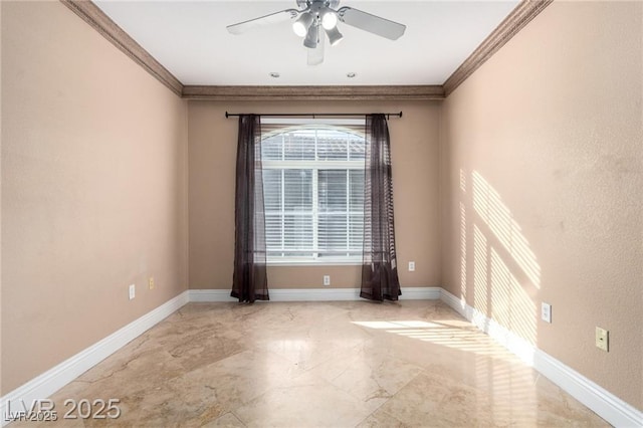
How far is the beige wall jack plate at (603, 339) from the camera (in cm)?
166.3
